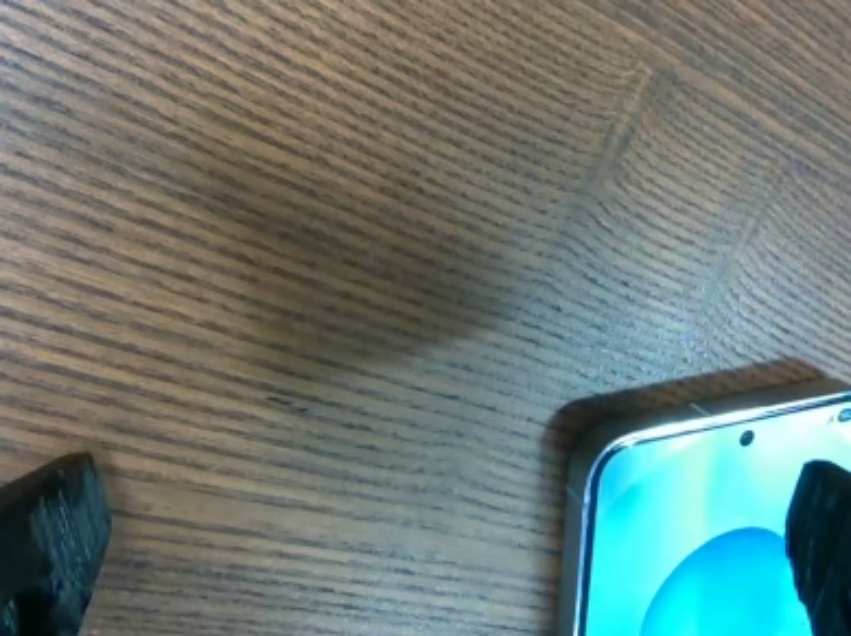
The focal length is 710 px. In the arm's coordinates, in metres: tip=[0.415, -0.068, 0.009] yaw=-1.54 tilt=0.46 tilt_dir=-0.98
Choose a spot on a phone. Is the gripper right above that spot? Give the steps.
Phone: pixel (683, 473)
Spot straight below the gripper: (399, 423)
Error right in the image ≈ 0.052 m
Error up in the image ≈ -0.016 m
Image right, in the arm's axes = (cos(yaw), sin(yaw)) = (cos(-1.54), sin(-1.54)) = (0.031, -1.000)
Image up, in the arm's axes = (-sin(yaw), cos(yaw)) = (1.000, 0.031)
Move = error right × image right + error up × image up = 0.052 × (0.031, -1.000) + (-0.016) × (1.000, 0.031) = (-0.014, -0.052) m
New position = tip + move = (0.415, -0.068) + (-0.014, -0.052) = (0.401, -0.120) m
Distance to move = √((-0.014)² + (-0.052)²) = 0.054 m
Lined up (within 0.02 m)? 0.054 ≥ 0.02, so no
